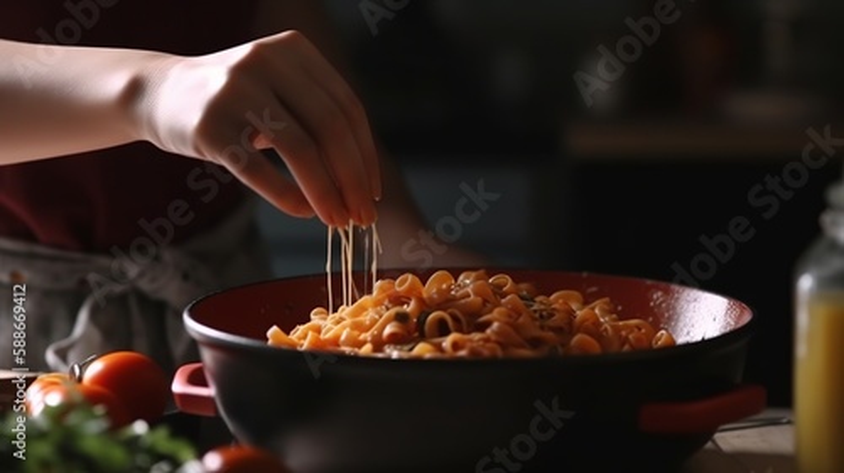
How much length does the pan rim have? Measure in cm.
Answer: 29.0
Tell me the distance from the viewpoint to the pan rim. Measure in cm.
Answer: 102.1
So how far away from us is the red pot handle located at (x=703, y=411) in this picture? Measure in cm.
Answer: 105.8
Compute the norm of the vector from the red pot handle located at (x=703, y=411) to the pan rim located at (x=476, y=362). Measure in cm.
Answer: 12.2
